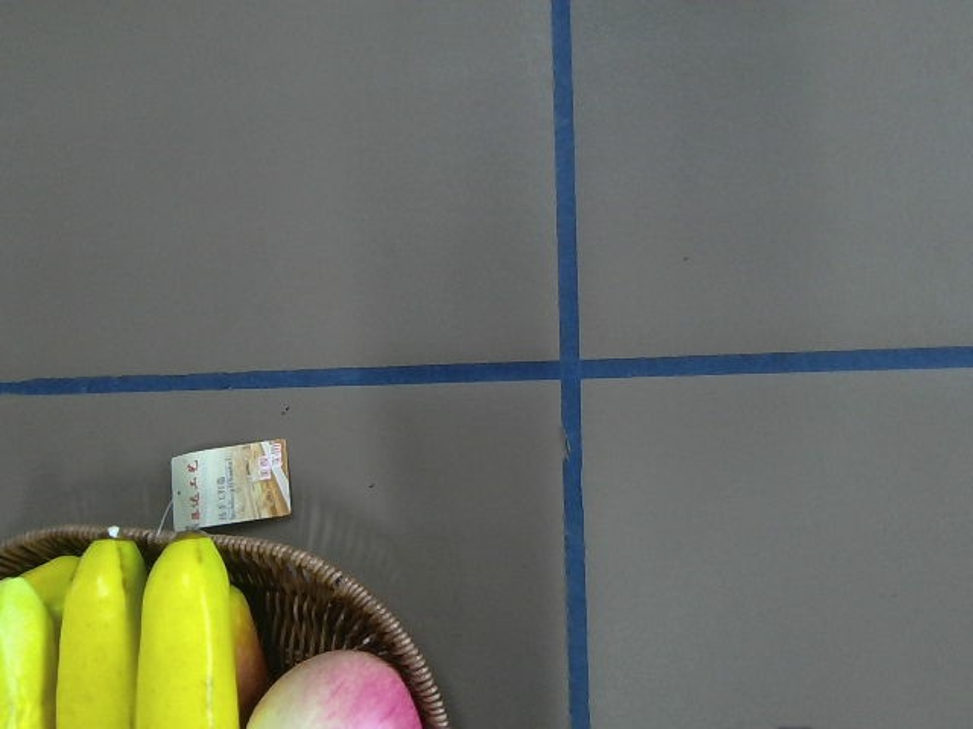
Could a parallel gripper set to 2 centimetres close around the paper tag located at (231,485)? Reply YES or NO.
NO

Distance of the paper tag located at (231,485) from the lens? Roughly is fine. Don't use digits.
thirty-nine centimetres

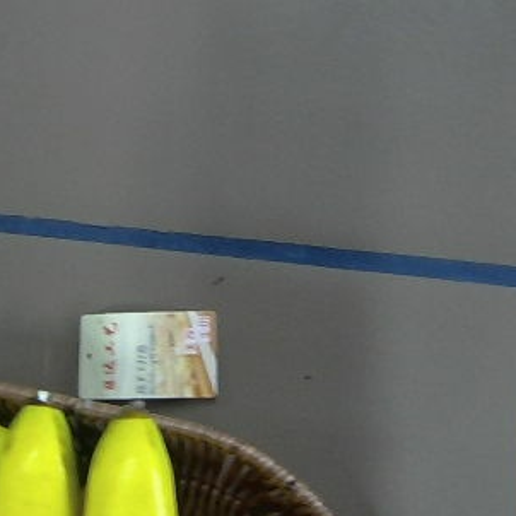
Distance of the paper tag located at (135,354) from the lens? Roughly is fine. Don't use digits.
forty centimetres

